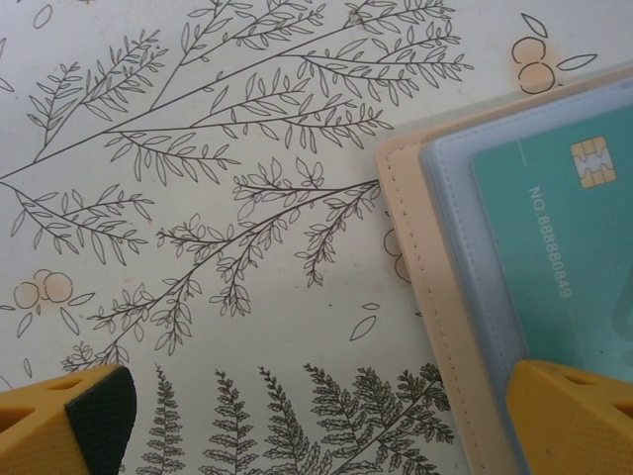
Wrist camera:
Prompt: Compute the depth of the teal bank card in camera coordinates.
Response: 0.10 meters

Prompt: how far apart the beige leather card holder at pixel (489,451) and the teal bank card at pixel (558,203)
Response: 0.07 meters

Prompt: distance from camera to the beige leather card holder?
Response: 0.10 meters

